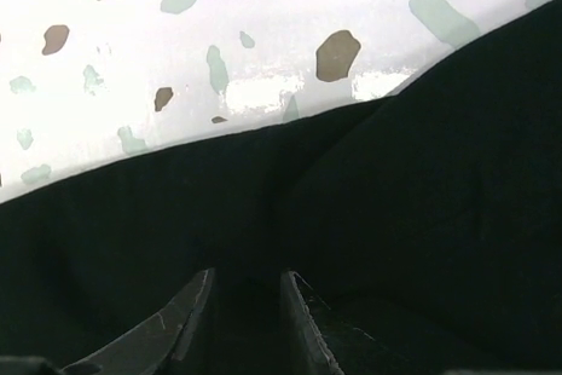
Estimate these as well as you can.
how far away is the black cloth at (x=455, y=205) from the camera in this shot
Measure in mm. Roughly is fine. Format: JSON
Answer:
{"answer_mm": 160}
left/right distance from the fingertips to the black cloth
Measure in mm. Roughly is fine. Format: JSON Positive means left.
Answer:
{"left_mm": -70}
